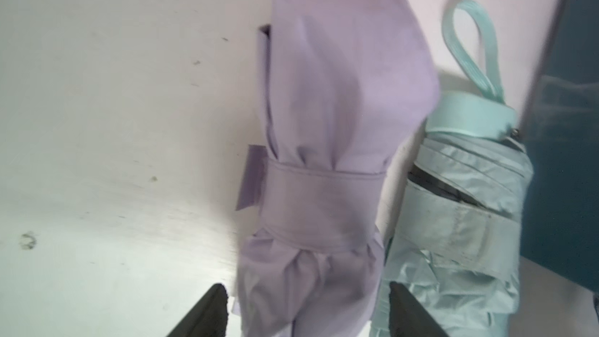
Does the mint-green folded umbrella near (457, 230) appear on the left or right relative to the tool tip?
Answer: right
